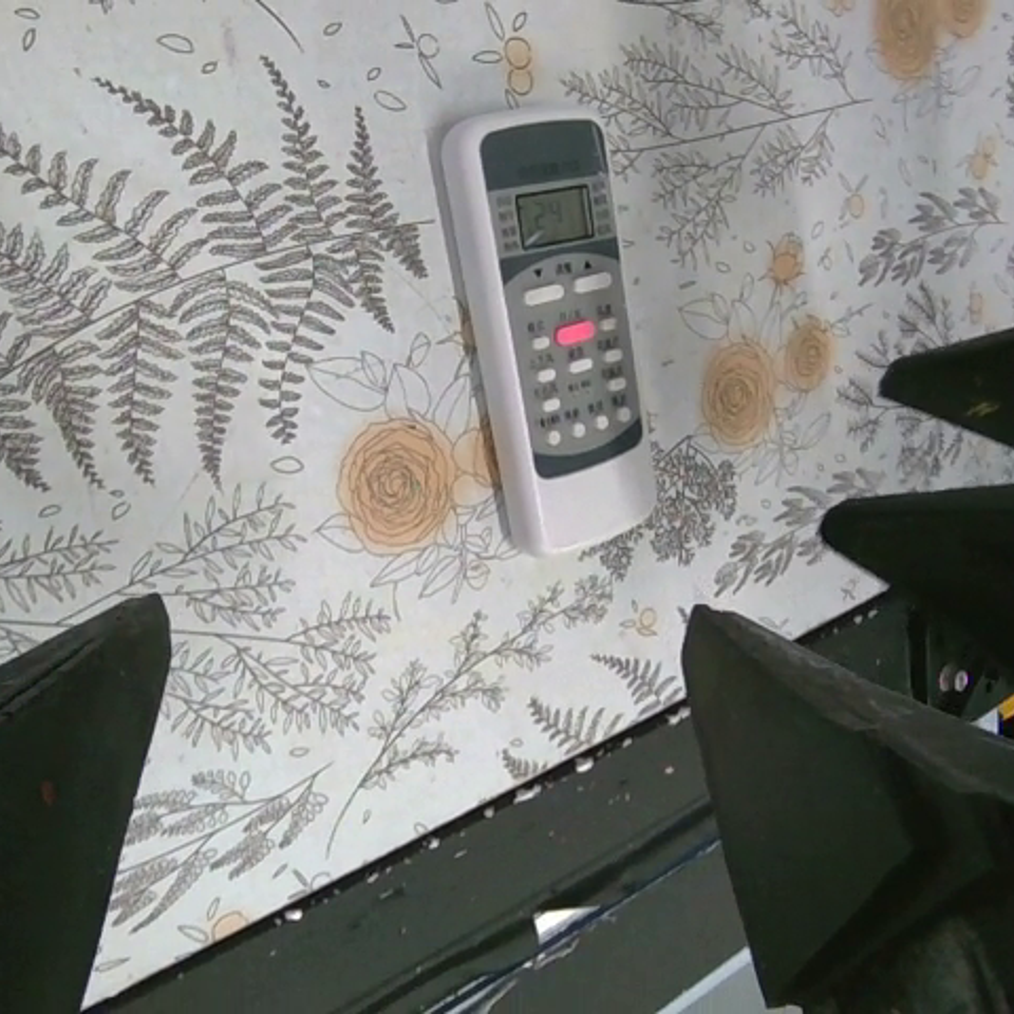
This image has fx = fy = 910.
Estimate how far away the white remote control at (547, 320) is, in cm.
26.9
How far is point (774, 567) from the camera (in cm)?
36.5
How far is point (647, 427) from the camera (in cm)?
32.0
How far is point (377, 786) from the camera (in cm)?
28.2
